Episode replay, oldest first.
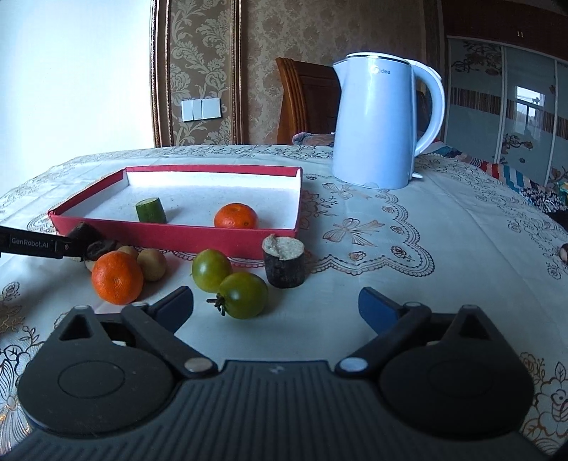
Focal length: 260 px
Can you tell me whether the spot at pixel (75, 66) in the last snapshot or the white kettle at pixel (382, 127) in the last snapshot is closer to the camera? The white kettle at pixel (382, 127) in the last snapshot, by the look of it.
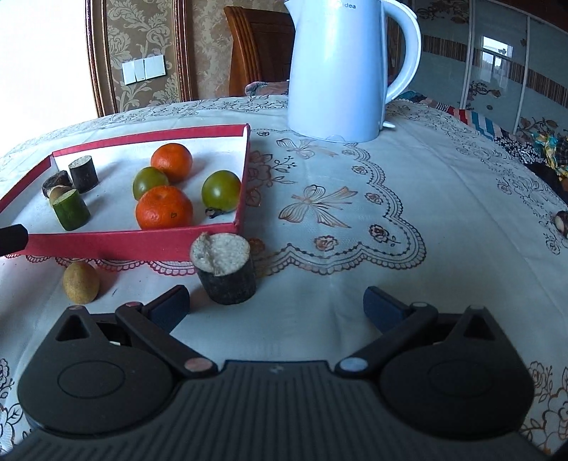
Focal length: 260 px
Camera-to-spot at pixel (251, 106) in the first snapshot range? Approximately 121.3 cm.
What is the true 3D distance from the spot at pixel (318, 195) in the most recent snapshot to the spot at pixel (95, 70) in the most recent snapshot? Best guess: 94.9 cm.
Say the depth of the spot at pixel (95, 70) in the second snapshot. Somewhere near 65.0 cm.
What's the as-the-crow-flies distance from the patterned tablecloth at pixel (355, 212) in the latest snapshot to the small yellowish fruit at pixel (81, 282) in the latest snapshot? roughly 21.7 cm
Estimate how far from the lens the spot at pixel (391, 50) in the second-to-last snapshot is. It's 166.3 cm away.
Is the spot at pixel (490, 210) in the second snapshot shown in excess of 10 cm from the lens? yep
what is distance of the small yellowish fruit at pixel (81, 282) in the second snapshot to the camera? 13.4 cm.
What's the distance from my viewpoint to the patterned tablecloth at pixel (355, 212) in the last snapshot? I'd estimate 21.8 cm.
